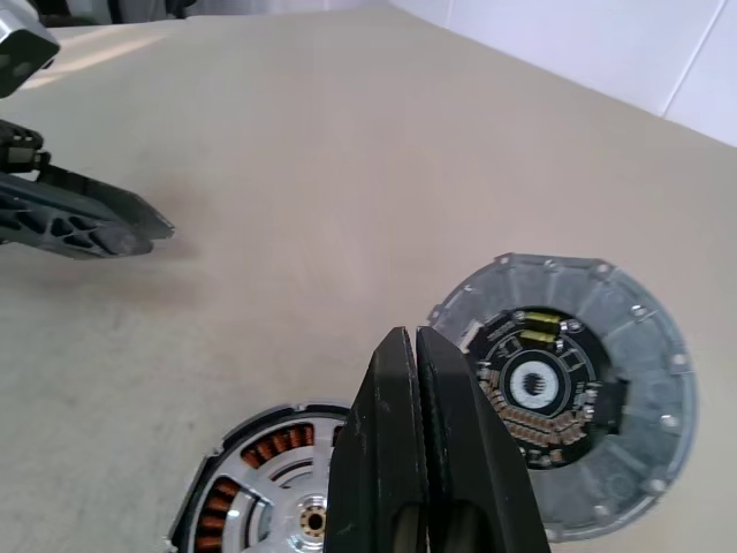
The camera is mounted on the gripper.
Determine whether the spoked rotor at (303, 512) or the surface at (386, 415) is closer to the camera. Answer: surface at (386, 415)
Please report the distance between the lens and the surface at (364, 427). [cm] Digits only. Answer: 7.1
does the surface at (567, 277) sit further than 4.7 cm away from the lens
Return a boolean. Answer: True
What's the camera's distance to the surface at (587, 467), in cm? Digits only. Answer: 10.0
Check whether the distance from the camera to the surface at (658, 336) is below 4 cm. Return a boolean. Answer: False
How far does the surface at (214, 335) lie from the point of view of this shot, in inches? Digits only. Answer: 8.9
